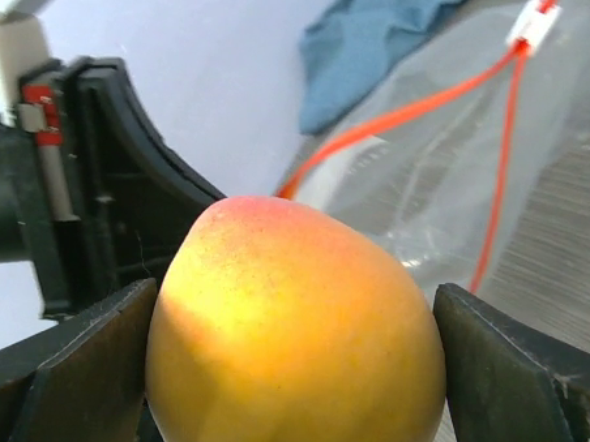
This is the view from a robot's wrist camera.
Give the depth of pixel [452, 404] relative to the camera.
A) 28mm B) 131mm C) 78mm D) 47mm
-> B
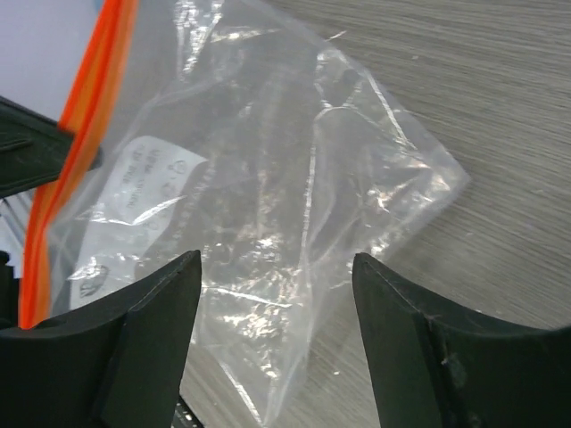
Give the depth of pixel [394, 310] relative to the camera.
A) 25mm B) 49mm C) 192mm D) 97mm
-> D
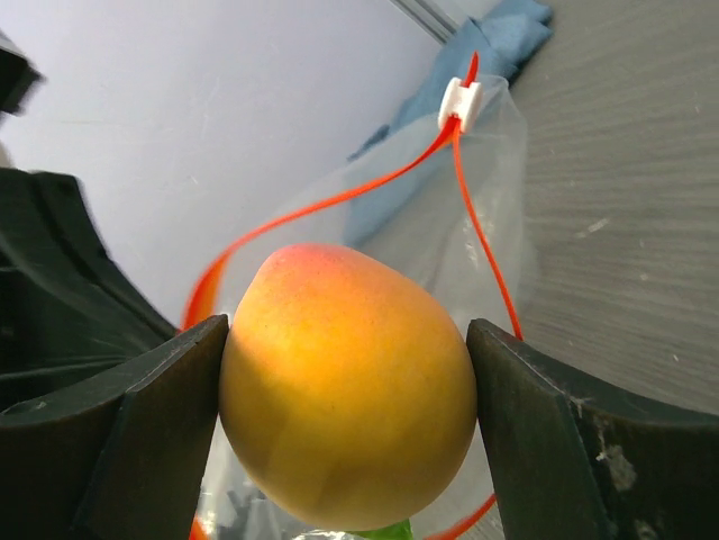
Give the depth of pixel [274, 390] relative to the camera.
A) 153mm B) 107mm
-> B
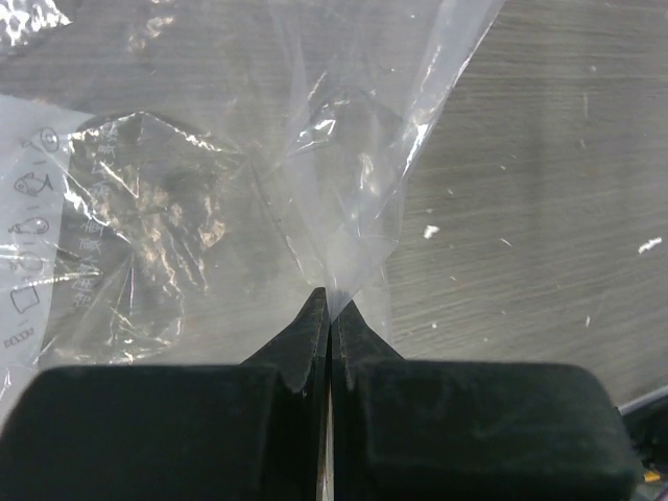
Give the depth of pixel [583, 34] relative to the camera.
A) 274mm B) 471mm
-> A
